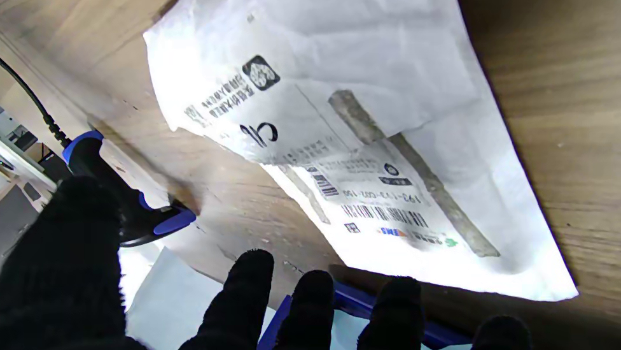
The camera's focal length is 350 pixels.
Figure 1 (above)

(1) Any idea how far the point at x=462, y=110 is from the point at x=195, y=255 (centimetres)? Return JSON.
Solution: {"value_cm": 70.5}
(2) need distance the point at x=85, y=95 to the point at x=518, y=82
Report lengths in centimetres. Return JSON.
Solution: {"value_cm": 34.9}
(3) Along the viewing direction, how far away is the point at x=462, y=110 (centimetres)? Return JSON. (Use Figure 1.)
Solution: {"value_cm": 11.7}
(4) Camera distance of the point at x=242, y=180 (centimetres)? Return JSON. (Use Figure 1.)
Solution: {"value_cm": 27.7}
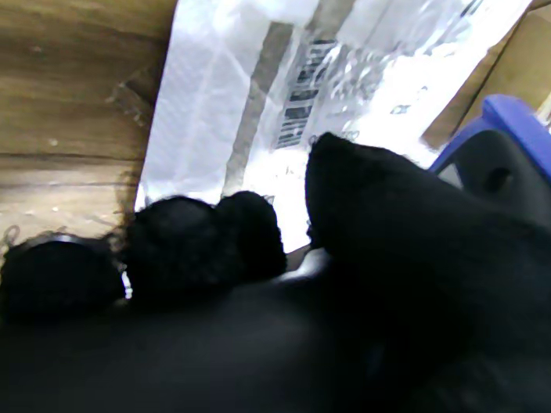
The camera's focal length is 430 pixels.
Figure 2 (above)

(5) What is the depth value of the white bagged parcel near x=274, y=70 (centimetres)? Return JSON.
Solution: {"value_cm": 12.3}
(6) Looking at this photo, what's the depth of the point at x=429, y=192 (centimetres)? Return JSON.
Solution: {"value_cm": 7.0}
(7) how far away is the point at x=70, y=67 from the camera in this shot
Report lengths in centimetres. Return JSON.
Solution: {"value_cm": 9.4}
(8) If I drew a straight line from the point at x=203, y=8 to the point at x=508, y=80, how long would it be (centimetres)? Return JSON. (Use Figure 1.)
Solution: {"value_cm": 11.2}
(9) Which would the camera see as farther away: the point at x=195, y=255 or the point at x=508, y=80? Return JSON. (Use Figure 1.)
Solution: {"value": "point at x=195, y=255"}
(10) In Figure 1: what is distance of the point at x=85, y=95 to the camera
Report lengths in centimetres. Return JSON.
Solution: {"value_cm": 31.9}
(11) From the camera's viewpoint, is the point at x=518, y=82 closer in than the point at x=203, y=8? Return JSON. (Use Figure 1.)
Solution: {"value": true}
